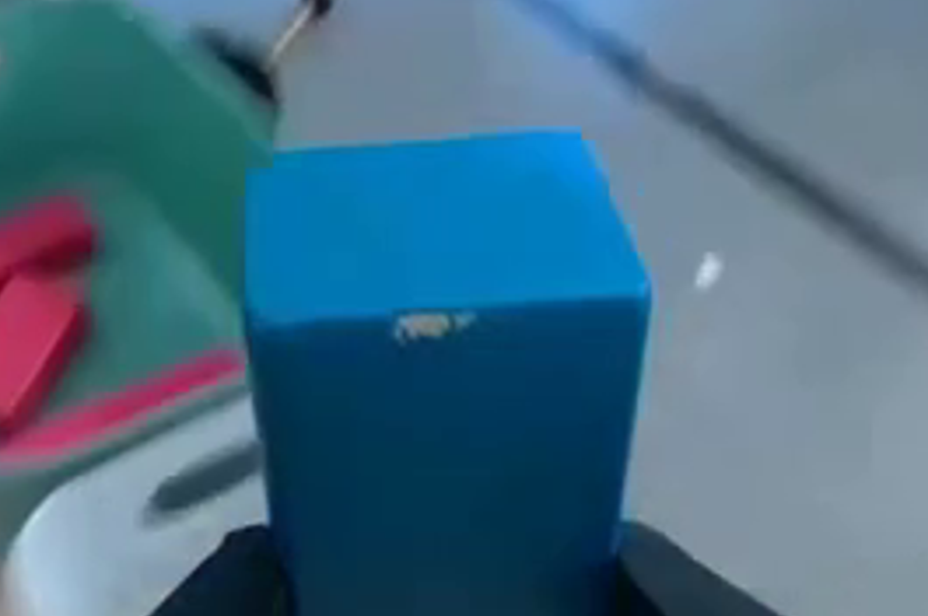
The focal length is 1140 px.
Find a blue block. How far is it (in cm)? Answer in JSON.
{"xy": [446, 271], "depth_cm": 8.3}
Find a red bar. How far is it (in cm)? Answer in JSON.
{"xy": [40, 239], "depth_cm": 42.8}
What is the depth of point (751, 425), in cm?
152.0
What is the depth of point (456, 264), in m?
0.083
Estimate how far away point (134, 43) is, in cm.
41.9
